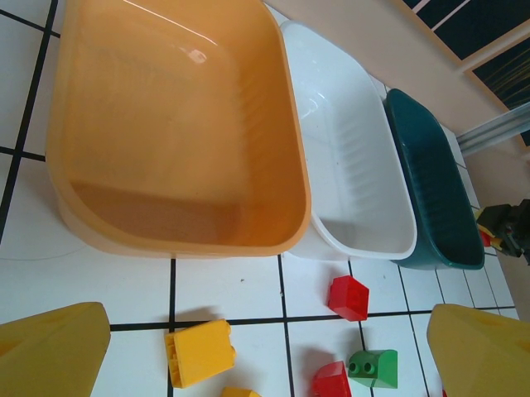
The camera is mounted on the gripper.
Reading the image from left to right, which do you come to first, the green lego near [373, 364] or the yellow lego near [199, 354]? the yellow lego
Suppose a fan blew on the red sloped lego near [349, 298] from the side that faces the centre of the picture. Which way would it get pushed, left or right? right
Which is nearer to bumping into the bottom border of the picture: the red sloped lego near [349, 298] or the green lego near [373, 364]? the green lego
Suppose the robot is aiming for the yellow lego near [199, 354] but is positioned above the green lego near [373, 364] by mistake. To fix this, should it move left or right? left
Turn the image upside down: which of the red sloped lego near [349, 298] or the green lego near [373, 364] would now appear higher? the green lego
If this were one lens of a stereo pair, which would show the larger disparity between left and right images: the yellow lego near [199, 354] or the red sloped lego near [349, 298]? the yellow lego
